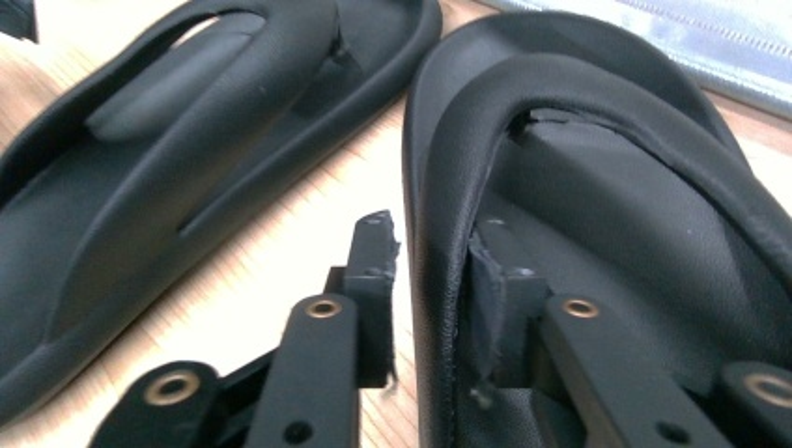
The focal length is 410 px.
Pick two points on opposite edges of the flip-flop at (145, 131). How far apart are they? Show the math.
True span ≈ 8.5 cm
Opposite edges: (95, 73), (232, 231)
Span in the image = √((232 - 95)² + (231 - 73)²) = 209 px
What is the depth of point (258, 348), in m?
0.154
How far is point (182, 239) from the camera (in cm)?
15.3
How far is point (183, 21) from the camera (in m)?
0.154
